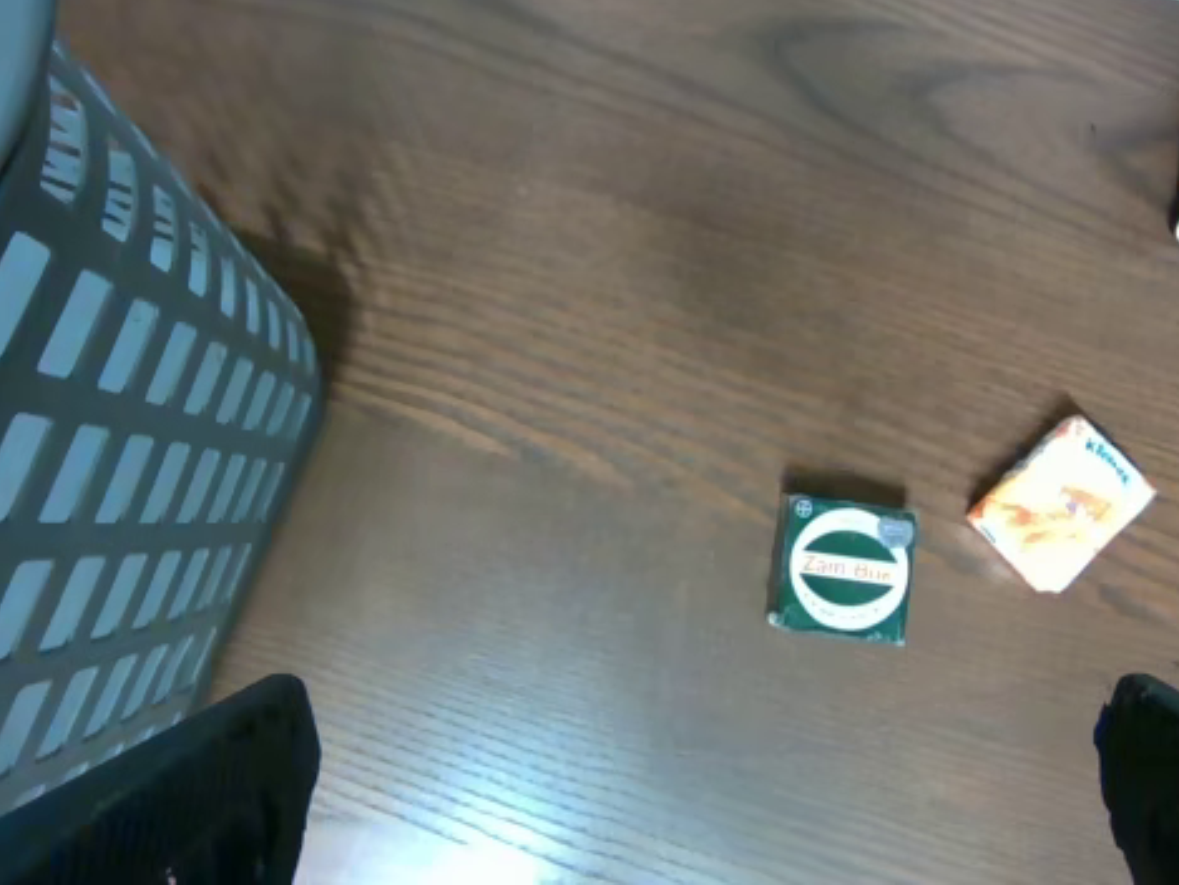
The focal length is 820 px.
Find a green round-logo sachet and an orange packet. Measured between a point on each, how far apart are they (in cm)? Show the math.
Green round-logo sachet: at (848, 566), depth ≈ 38.4 cm
Orange packet: at (1059, 504), depth ≈ 39.3 cm
Offset in the image plane ≈ 10.8 cm
Depth offset = 39.3 − 38.4 = 0.9 cm
Distance = √(offset in the image plane² + depth offset²) = √(10.8² + 0.9²) = 10.8 cm
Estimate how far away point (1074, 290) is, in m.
0.44
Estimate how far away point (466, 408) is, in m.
0.41
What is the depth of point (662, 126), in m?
0.44
